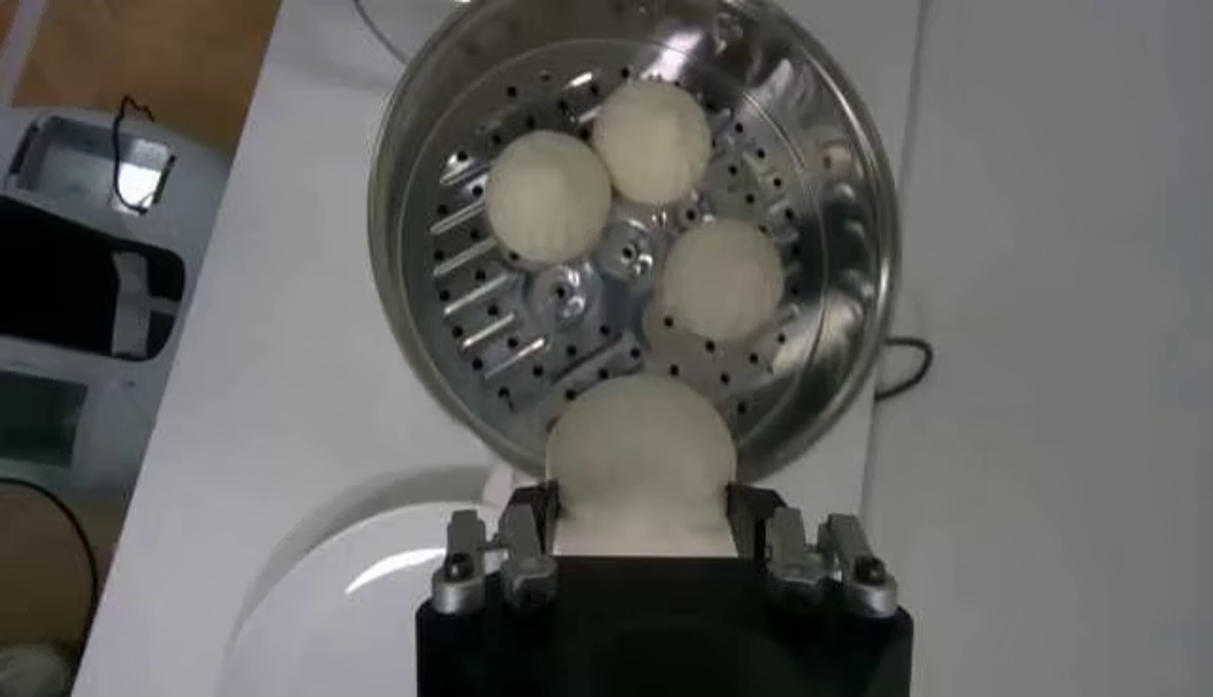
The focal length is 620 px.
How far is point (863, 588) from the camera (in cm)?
14.6
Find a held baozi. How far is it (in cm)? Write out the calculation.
Location: (637, 461)
Edges: (548, 464), (736, 464)
Size in pixels = 736 - 548 = 188 px
Actual size: about 7.2 cm
Distance = focal length * actual size / size in pixels = 620 * 7.2 / 188 = 23.7 cm
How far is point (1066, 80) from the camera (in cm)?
68.0
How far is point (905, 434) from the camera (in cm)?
58.8
